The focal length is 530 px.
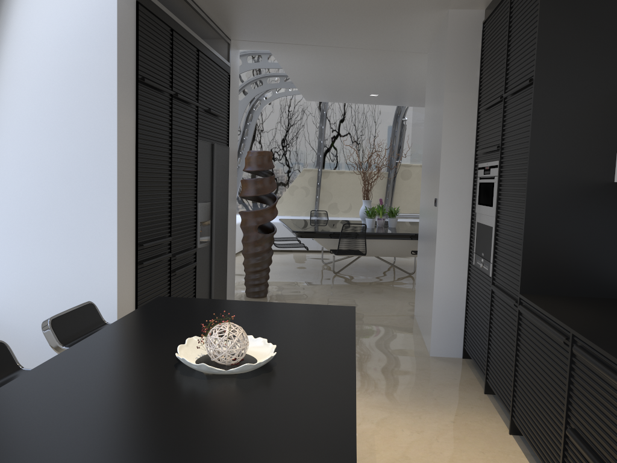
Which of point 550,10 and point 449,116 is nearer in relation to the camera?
point 550,10

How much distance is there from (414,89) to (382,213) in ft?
7.26

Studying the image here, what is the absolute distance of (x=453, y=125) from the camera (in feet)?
14.5

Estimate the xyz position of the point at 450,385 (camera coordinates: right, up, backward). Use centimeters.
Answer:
(105, -114, -395)

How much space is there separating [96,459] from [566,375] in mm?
2067

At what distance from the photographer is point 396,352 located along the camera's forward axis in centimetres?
470

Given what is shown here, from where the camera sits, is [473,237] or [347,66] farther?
[347,66]

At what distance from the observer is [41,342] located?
3.33 metres

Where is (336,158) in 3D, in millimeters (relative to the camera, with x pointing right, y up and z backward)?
(588, 1537, -11216)

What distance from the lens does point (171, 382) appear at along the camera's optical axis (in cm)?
159

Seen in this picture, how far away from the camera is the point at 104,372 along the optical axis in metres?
1.65

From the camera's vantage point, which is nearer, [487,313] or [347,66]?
[487,313]

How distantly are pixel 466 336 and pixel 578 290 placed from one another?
1557 millimetres

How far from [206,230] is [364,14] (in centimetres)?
238

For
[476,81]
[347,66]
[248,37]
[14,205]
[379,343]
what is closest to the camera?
[14,205]

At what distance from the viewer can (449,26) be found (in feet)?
14.3

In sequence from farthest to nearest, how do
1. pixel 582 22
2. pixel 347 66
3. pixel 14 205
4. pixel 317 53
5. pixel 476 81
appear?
pixel 347 66 > pixel 317 53 > pixel 476 81 > pixel 14 205 > pixel 582 22

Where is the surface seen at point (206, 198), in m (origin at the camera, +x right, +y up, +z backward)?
(-0.94, 0.30, -4.92)

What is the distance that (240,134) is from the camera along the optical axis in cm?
1061

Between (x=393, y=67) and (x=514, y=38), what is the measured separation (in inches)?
128

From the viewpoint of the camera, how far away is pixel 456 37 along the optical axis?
4367 mm

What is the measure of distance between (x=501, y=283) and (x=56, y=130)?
2962 millimetres

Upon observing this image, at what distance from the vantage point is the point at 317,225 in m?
8.85
